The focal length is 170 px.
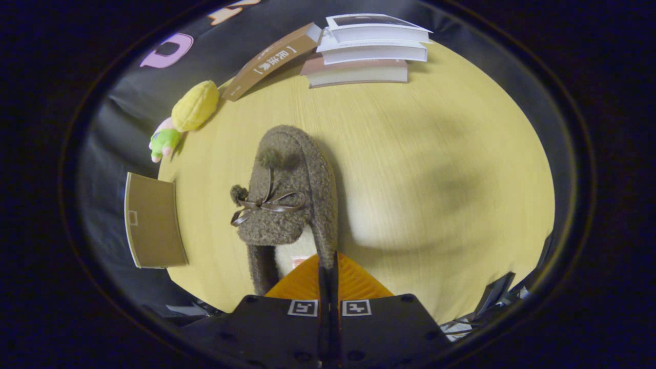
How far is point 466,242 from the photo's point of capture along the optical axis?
14.5 cm

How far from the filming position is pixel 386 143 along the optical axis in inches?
7.79

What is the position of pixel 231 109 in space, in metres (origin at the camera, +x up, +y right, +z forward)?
(0.237, -0.257, 0.322)

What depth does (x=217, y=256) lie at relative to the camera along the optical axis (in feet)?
0.761

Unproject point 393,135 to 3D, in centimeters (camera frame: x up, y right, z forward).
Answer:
(8.4, 7.9, 19.7)

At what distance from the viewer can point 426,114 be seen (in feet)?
0.621

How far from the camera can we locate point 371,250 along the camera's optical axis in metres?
0.174

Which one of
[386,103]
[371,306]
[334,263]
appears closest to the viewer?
[371,306]

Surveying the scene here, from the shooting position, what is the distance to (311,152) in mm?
160

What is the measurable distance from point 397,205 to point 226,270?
0.977ft

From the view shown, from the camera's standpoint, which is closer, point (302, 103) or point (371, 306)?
point (371, 306)

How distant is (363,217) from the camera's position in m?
0.186

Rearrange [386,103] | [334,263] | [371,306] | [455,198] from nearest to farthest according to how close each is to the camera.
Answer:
[371,306] → [334,263] → [455,198] → [386,103]

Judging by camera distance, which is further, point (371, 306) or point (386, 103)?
point (386, 103)

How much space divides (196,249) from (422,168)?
1.486 feet

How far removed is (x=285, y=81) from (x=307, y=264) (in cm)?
38.8

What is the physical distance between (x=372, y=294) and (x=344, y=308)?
0.026 m

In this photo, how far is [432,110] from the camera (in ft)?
0.616

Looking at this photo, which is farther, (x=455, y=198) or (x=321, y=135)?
(x=321, y=135)

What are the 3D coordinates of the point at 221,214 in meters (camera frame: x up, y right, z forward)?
(-0.046, -0.194, 0.244)

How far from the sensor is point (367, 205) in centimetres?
18.8

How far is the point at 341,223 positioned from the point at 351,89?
24.0 cm

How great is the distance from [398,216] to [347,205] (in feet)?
0.198
